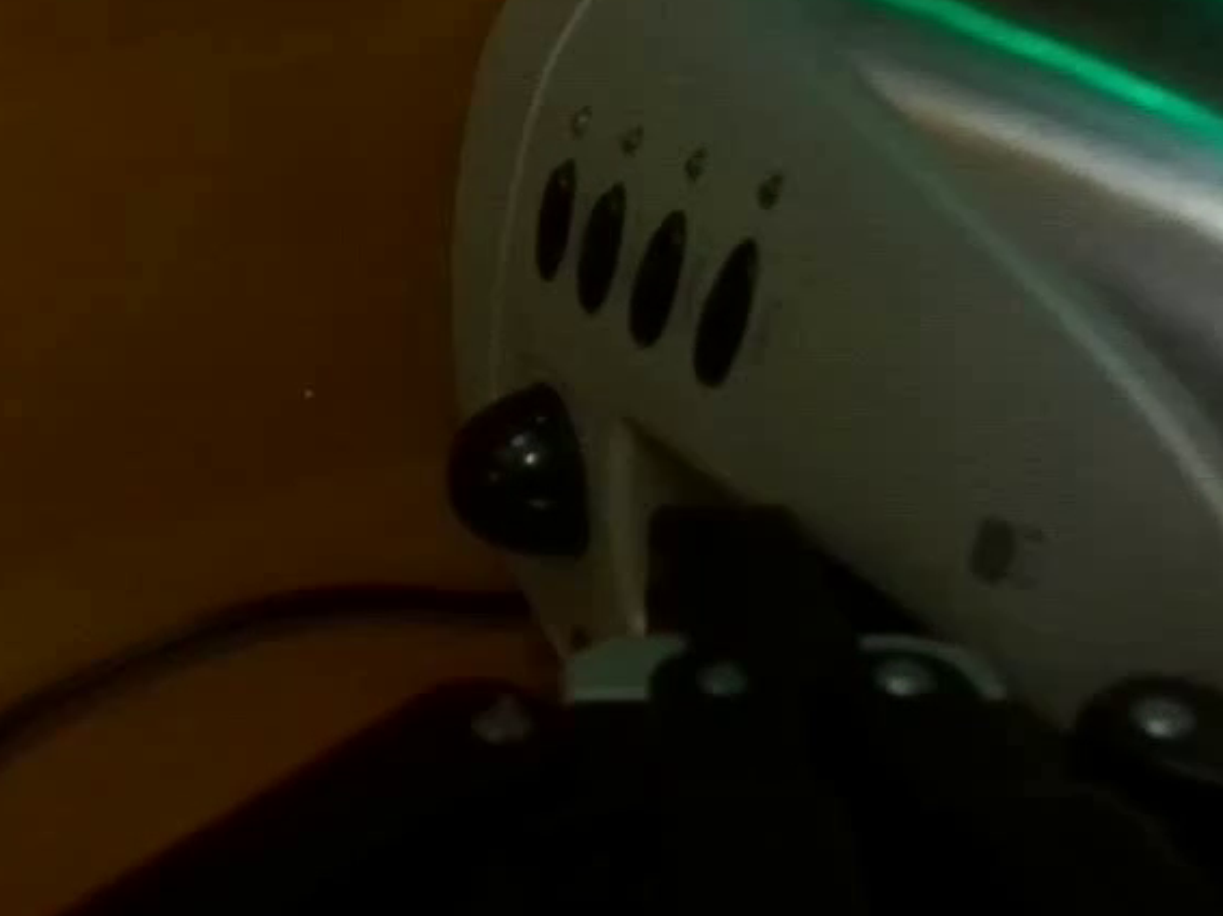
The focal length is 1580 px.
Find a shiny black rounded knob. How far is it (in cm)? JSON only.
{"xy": [523, 469], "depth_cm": 21.5}
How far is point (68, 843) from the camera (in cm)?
30.3
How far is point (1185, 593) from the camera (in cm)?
13.1
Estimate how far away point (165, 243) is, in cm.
26.2
